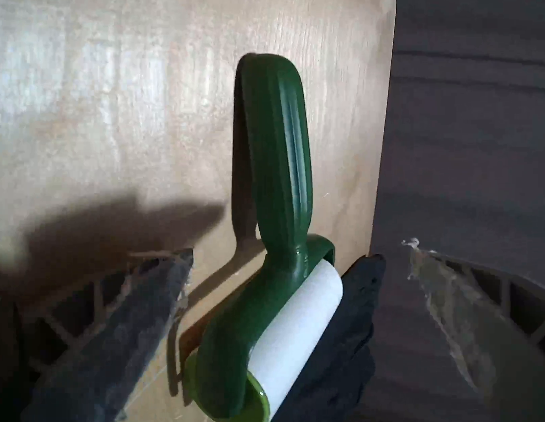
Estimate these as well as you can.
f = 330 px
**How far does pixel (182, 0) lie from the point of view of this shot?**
102 millimetres

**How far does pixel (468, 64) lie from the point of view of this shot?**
898 millimetres

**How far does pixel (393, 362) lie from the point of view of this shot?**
1371 millimetres

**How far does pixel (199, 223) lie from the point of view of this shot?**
141 millimetres

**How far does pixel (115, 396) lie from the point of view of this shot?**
79 millimetres

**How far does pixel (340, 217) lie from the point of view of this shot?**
356 millimetres

